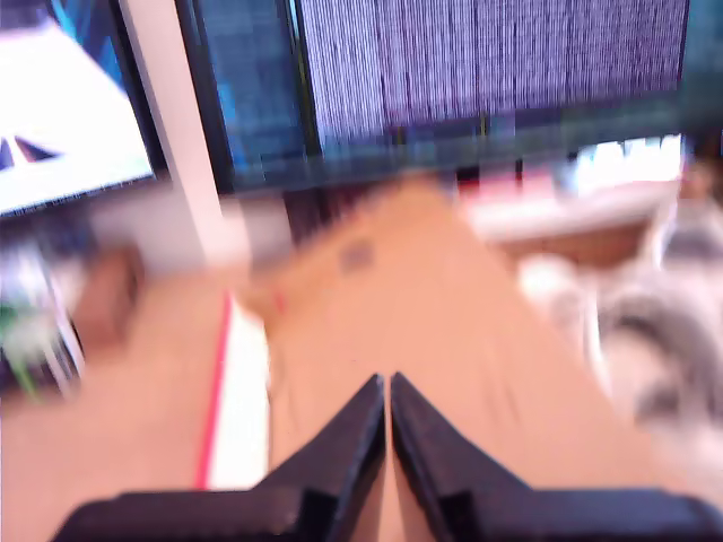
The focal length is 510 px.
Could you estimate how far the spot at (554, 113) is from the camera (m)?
0.487 m
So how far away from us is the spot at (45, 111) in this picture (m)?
0.414 m
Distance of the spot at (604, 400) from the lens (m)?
0.233 m
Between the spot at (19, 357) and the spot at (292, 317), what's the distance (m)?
0.208 m
